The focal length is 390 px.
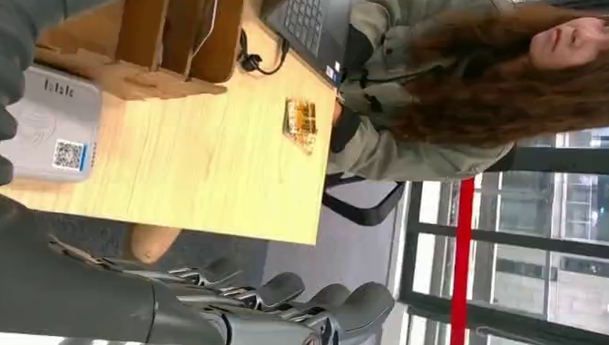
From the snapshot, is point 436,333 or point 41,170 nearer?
point 41,170

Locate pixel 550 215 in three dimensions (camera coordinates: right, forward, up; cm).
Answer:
(183.5, 305.0, -32.0)

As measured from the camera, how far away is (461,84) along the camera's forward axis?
32.02 inches

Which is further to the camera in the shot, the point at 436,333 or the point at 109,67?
the point at 436,333

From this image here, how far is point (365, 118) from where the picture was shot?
921mm

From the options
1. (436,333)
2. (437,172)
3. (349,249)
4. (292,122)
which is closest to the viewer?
(292,122)

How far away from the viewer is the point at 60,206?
321 mm

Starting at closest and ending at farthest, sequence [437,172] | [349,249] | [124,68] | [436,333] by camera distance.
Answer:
[124,68] → [437,172] → [349,249] → [436,333]

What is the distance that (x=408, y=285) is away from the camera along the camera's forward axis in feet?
11.33

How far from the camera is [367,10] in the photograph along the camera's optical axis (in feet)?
3.00

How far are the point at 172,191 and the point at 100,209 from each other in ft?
0.29

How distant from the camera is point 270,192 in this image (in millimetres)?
590

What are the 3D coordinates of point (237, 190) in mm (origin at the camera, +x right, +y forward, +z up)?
(-91, 526, -23)

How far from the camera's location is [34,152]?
0.28 metres

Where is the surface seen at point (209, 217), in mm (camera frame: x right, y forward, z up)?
(-118, 480, -55)

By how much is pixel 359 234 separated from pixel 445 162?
1.87 m

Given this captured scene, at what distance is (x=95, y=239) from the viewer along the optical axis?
1.13m

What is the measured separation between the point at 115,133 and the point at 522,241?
130.97 inches

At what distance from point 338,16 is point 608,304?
299.3 cm

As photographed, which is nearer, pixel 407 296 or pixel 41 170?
pixel 41 170

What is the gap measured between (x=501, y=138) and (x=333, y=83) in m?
0.37

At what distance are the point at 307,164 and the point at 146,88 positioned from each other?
396mm

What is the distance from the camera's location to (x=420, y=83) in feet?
2.85
